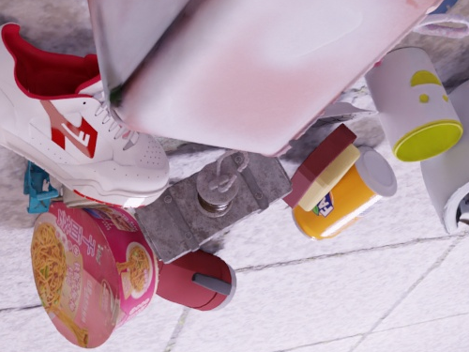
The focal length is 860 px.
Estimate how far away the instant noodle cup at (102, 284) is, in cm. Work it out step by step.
Edges: (94, 207), (94, 348)
Actual span across the view ≈ 17.1 cm
Span in the image = 348 - 207 = 141 px
Depth = focal length * actual span / span in the image = 860 * 17.1 / 141 = 104.3 cm
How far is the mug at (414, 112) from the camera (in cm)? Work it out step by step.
Edges: (389, 52), (435, 156)
Actual span across the view ≈ 12.9 cm
Span in the image = sqrt((435 - 389)^2 + (156 - 52)^2) = 114 px
Depth = focal length * actual span / span in the image = 860 * 12.9 / 114 = 97.3 cm
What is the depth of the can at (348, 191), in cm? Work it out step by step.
Edges: (305, 235), (386, 160)
Actual span across the view ≈ 14.9 cm
Span in the image = sqrt((386 - 305)^2 + (235 - 160)^2) = 110 px
Depth = focal length * actual span / span in the image = 860 * 14.9 / 110 = 116.5 cm
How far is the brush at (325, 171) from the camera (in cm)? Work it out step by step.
Edges: (353, 132), (289, 206)
Actual span across the view ≈ 12.1 cm
Span in the image = sqrt((353 - 289)^2 + (206 - 132)^2) = 98 px
Depth = focal length * actual span / span in the image = 860 * 12.1 / 98 = 106.2 cm
